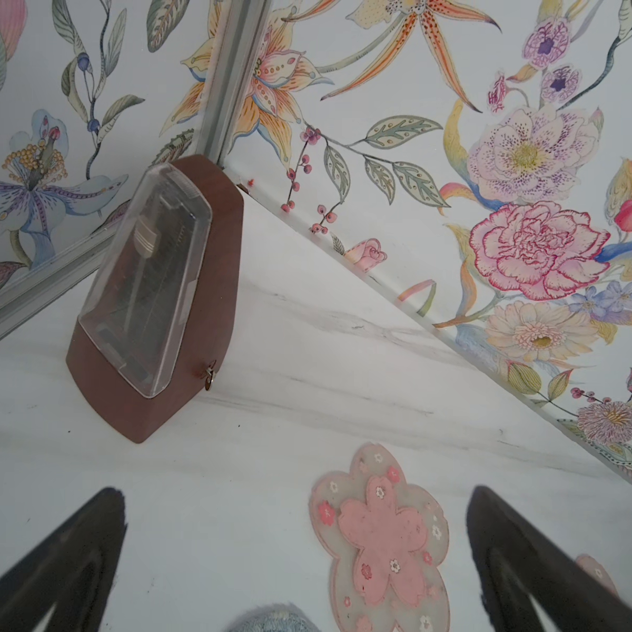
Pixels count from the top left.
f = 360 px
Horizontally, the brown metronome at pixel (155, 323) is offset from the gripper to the left.
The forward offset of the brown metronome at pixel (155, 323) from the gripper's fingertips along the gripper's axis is 12.9 cm.
